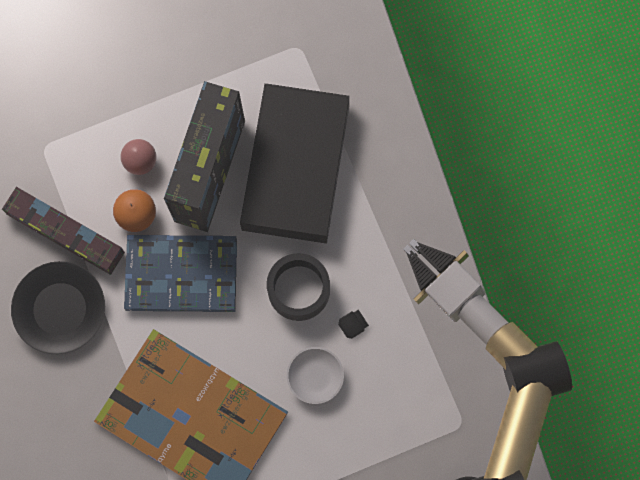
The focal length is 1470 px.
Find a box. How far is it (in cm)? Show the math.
Location: (205, 156)
Endpoints: (182, 224), (228, 88)
Size in pixels = sqrt((228 - 182)^2 + (224 - 88)^2) = 144 px
Physical size ≈ 23.3 cm
Distance from the camera = focal length * physical size / size in pixels = 1470 * 23.3 / 144 = 237.9 cm
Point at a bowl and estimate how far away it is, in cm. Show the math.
Location: (315, 375)
Endpoints: (287, 375), (343, 375)
Size in pixels = 343 - 287 = 56 px
Physical size ≈ 8.6 cm
Distance from the camera = focal length * physical size / size in pixels = 1470 * 8.6 / 56 = 225.8 cm
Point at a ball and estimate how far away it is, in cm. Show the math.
Location: (138, 156)
Endpoints: (125, 144), (151, 169)
Size in pixels = sqrt((151 - 125)^2 + (169 - 144)^2) = 36 px
Physical size ≈ 5.6 cm
Distance from the camera = focal length * physical size / size in pixels = 1470 * 5.6 / 36 = 228.7 cm
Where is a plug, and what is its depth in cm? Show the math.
Location: (353, 324)
Endpoints: (343, 330), (363, 317)
Size in pixels = sqrt((363 - 343)^2 + (330 - 317)^2) = 24 px
Physical size ≈ 3.7 cm
Distance from the camera = focal length * physical size / size in pixels = 1470 * 3.7 / 24 = 226.6 cm
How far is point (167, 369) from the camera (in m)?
2.26
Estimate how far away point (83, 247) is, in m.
2.27
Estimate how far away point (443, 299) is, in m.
1.94
